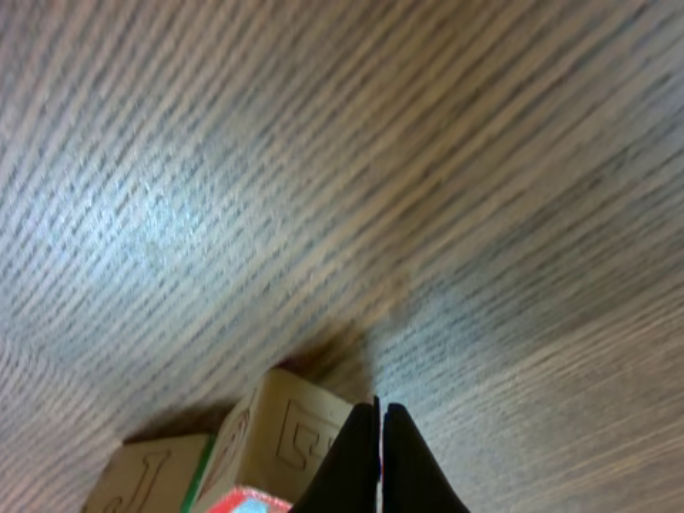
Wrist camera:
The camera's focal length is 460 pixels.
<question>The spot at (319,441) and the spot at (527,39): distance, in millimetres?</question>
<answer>90 mm</answer>
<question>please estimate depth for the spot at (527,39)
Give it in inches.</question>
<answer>2.7 in</answer>
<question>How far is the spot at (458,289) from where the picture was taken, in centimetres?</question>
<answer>9.4 cm</answer>
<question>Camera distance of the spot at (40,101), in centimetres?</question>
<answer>8.2 cm</answer>
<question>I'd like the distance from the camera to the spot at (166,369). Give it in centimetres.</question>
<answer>11.7 cm</answer>
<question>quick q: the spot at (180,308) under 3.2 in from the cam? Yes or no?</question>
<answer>No</answer>
